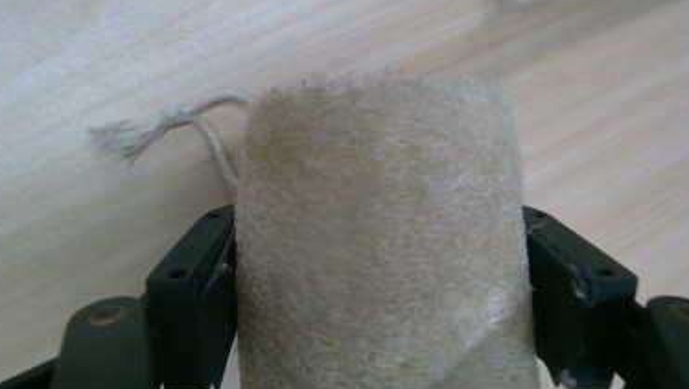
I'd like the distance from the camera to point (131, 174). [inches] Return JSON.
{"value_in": 4.4}
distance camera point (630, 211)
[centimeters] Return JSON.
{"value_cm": 19.0}
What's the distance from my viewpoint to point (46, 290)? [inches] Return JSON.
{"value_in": 4.3}
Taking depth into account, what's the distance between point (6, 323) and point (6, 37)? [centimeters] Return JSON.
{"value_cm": 7.6}
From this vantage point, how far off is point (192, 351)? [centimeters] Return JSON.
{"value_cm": 6.6}
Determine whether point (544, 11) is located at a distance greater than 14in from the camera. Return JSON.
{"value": false}
